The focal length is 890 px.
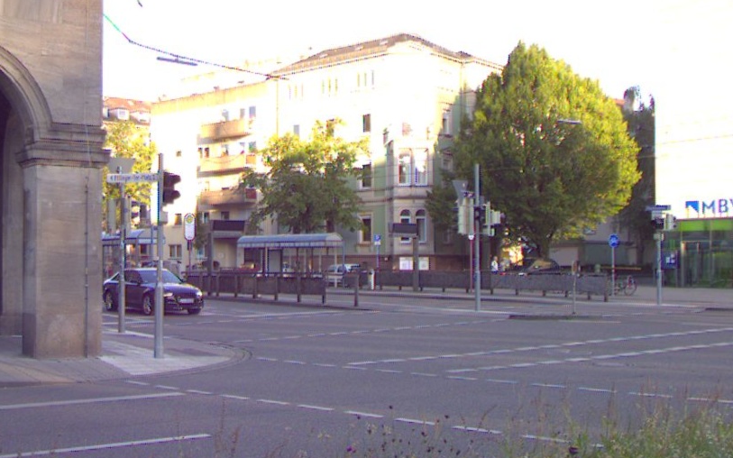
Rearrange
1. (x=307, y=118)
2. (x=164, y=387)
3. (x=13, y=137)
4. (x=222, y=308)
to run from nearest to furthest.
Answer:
(x=164, y=387)
(x=13, y=137)
(x=222, y=308)
(x=307, y=118)

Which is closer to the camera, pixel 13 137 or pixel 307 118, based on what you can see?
pixel 13 137

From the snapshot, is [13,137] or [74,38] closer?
[74,38]

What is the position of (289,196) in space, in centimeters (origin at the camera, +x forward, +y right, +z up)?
(6074, -535, 209)

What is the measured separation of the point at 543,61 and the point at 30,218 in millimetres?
50646

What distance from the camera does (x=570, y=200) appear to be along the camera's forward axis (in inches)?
2409

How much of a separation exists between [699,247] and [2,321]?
50874mm

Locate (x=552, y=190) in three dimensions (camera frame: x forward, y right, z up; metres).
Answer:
(57.16, 10.88, 2.20)

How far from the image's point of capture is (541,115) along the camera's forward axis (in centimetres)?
5939

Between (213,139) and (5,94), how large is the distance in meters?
62.1

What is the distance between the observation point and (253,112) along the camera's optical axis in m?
73.1

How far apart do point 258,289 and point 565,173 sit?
3193 centimetres

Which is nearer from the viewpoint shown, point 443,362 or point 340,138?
point 443,362

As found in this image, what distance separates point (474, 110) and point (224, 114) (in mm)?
22364

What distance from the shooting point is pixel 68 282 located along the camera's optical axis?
1431 cm

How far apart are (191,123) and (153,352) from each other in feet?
212

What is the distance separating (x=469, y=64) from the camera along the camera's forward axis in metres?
70.1

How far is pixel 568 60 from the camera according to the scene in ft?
216

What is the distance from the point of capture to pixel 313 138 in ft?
203

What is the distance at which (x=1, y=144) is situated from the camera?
16.8 metres

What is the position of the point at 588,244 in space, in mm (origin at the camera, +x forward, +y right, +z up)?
(78743, 17785, -1305)

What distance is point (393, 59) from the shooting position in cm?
6600

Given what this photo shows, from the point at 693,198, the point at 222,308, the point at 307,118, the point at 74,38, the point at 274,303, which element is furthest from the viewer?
the point at 307,118
